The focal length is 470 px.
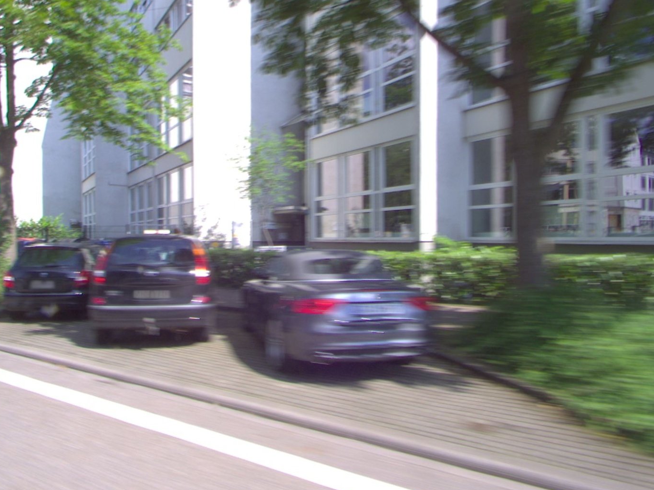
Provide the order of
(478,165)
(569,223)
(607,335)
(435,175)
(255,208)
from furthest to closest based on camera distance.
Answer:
(255,208)
(478,165)
(435,175)
(569,223)
(607,335)

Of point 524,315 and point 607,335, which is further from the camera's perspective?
point 524,315

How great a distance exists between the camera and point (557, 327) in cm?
543

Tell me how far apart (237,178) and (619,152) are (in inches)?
517

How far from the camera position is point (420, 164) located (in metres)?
13.3

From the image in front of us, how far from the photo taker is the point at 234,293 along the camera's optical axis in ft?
41.5

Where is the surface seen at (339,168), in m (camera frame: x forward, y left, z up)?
(16.46, -0.40, 2.57)

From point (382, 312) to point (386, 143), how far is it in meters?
10.2

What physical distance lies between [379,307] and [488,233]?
32.6 feet

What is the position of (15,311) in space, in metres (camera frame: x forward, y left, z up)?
(8.48, 5.97, -1.23)

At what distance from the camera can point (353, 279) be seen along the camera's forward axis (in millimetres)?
5505

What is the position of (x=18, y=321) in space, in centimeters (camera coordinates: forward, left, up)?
(842, 586, -140)

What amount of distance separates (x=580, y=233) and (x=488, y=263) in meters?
2.73

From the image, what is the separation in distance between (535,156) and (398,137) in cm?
810

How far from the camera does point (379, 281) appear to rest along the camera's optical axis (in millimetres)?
5486

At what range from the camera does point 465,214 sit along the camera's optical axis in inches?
561

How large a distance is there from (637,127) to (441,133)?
16.4 feet

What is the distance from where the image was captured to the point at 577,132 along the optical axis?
13603mm

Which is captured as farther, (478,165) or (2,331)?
(478,165)

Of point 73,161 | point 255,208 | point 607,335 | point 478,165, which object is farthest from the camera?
point 73,161

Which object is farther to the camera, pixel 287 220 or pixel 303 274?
pixel 287 220

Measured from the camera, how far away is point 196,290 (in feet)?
21.0

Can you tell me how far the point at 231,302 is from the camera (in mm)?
10932
